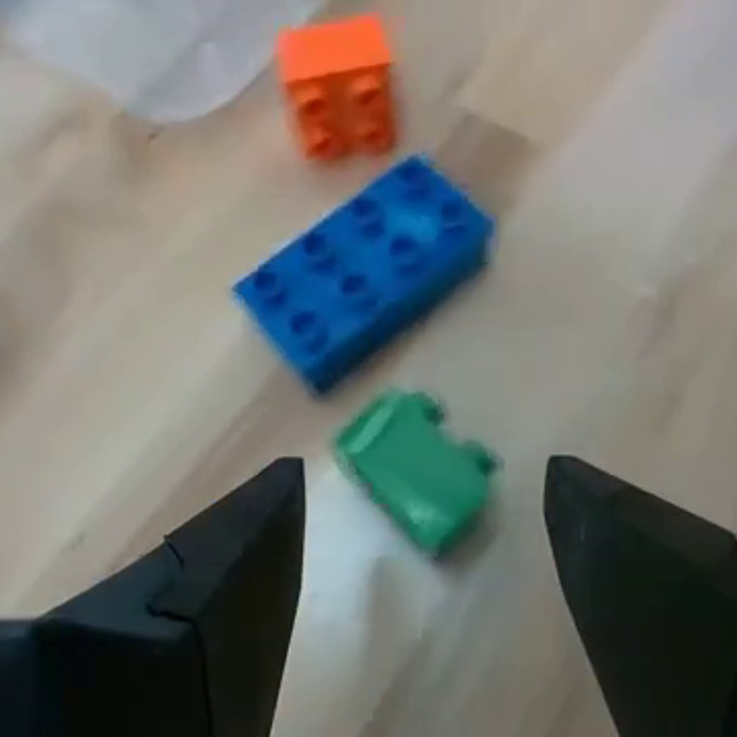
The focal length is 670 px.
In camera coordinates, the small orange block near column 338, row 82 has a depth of 18.5 cm.
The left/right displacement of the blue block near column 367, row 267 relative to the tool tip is 0.9 cm to the left.
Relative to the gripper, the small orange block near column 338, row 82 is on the left.
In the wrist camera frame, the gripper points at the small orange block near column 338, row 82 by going up.
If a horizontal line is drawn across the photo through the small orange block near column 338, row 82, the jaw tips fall below it.
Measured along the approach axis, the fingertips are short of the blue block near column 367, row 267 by 7.6 cm.
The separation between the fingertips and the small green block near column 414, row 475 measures 3.1 cm.
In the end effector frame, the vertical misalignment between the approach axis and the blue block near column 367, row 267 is 2.3 cm up.
